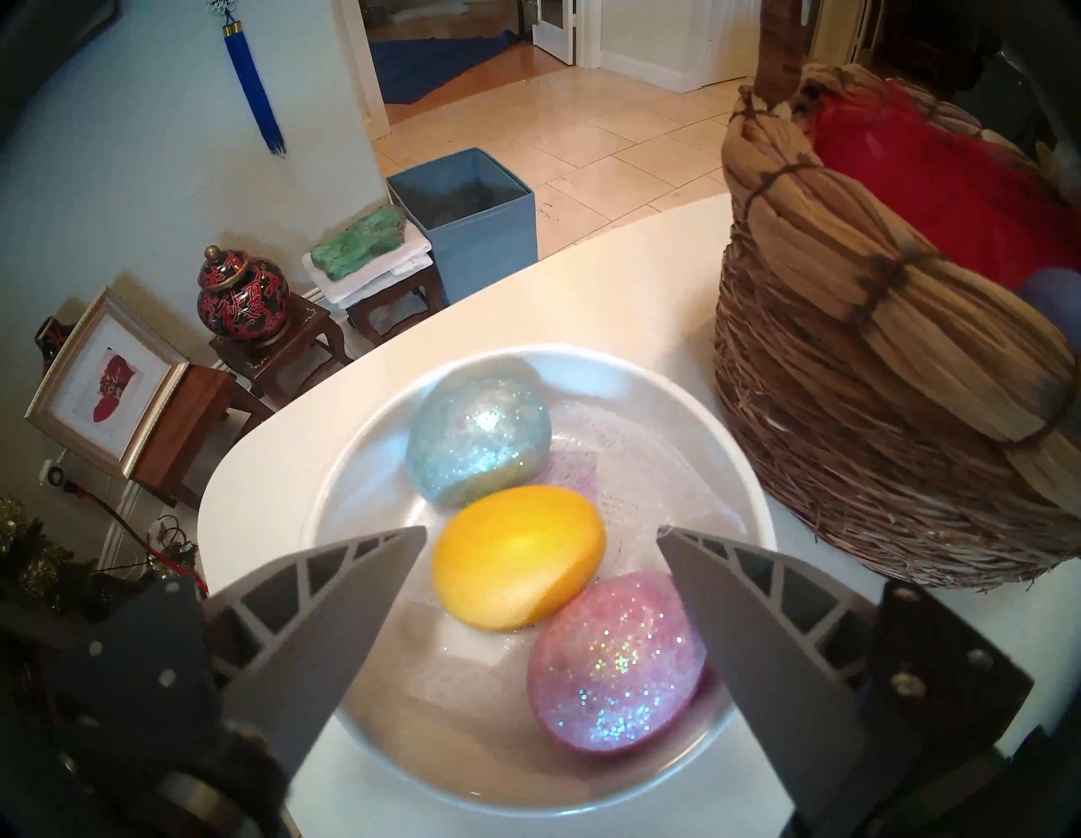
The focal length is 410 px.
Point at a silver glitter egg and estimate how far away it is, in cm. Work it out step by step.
Location: (476, 434)
Endpoints: (405, 455), (548, 411)
Size in the image = sqrt((548 - 405)^2 + (455 - 411)^2) = 150 px
Actual size ≈ 5.1 cm
Distance from the camera = focal length * actual size / size in the image = 410 * 5.1 / 150 = 13.9 cm
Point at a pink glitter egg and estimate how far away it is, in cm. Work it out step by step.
Location: (615, 655)
Endpoints: (577, 597), (650, 738)
Size in the image = sqrt((650 - 577)^2 + (738 - 597)^2) = 159 px
Actual size ≈ 3.8 cm
Distance from the camera = focal length * actual size / size in the image = 410 * 3.8 / 159 = 9.8 cm
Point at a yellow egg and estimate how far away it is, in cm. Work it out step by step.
Location: (519, 555)
Endpoints: (438, 595), (599, 515)
Size in the image = sqrt((599 - 438)^2 + (595 - 515)^2) = 180 px
Actual size ≈ 5.1 cm
Distance from the camera = focal length * actual size / size in the image = 410 * 5.1 / 180 = 11.6 cm
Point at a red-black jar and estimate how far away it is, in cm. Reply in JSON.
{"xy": [242, 292], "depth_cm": 80.6}
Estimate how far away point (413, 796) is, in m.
0.119
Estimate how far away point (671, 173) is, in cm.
174.5
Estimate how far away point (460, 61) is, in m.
2.772
